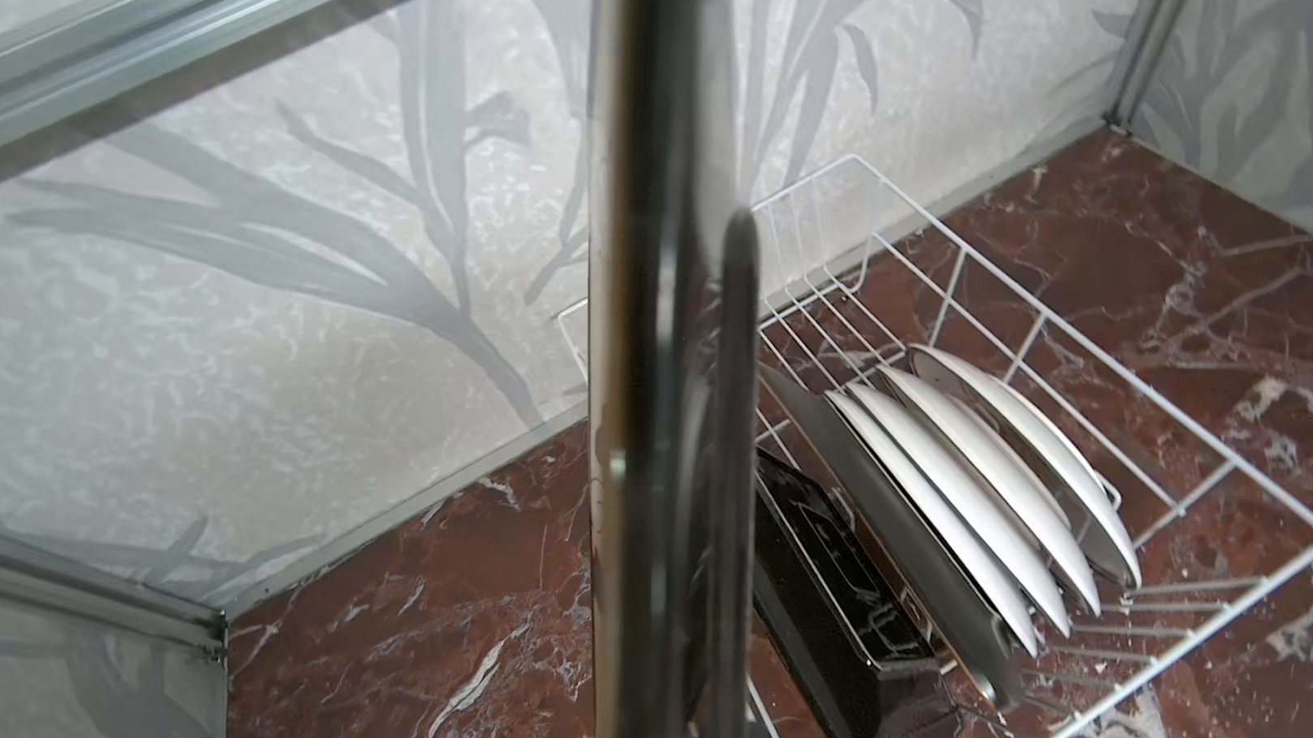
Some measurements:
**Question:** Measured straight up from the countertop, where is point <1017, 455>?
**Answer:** About 18cm.

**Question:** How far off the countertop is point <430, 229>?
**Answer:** About 22cm.

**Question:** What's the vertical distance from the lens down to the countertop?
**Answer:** About 46cm.

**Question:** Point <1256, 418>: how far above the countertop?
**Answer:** About 0cm.

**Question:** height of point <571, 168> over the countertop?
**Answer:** About 21cm.

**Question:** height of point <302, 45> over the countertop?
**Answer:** About 35cm.

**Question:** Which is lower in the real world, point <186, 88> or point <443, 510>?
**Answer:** Point <443, 510>.

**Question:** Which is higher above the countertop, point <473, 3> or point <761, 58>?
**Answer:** Point <473, 3>.

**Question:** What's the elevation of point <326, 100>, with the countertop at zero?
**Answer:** About 32cm.

